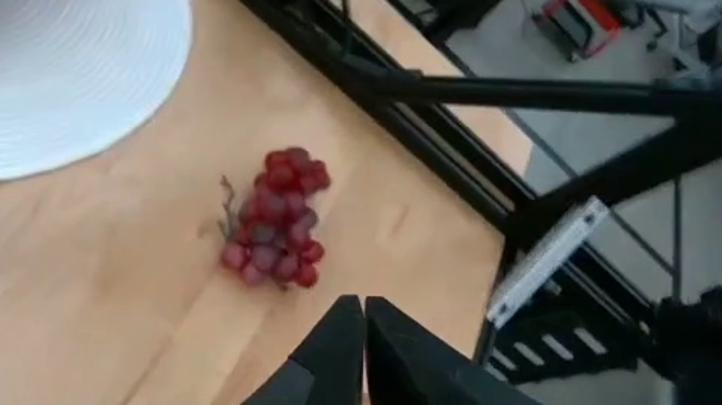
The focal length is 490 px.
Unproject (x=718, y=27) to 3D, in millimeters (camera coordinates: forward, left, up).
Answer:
(3896, -2587, 1264)

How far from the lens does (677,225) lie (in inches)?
116.48

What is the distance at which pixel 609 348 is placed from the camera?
0.596 meters

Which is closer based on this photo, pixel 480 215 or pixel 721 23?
pixel 480 215

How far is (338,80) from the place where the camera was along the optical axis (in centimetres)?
49.9

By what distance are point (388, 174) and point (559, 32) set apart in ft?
9.966

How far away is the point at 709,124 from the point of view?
0.411 m

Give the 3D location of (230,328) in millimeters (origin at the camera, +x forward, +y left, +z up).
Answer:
(331, 91, -88)

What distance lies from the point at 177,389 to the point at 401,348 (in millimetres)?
266

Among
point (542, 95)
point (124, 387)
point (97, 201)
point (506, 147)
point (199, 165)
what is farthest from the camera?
point (506, 147)

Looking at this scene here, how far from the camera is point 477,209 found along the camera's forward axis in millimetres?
544

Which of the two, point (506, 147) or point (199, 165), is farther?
point (506, 147)

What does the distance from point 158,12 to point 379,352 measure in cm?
41.2

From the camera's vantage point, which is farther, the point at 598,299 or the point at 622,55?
the point at 622,55

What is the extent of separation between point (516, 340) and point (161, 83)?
52.5 cm

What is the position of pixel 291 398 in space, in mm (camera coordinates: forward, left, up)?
(60, 9, -25)

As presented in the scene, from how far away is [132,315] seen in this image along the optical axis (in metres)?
0.297

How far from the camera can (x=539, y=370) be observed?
26.19 inches

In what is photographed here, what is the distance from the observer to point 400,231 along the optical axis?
1.530 ft

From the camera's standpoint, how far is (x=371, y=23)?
0.577 metres

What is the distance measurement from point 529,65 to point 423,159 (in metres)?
2.489

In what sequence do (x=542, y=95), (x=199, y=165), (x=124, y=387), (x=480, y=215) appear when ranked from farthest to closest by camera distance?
(x=480, y=215)
(x=542, y=95)
(x=199, y=165)
(x=124, y=387)
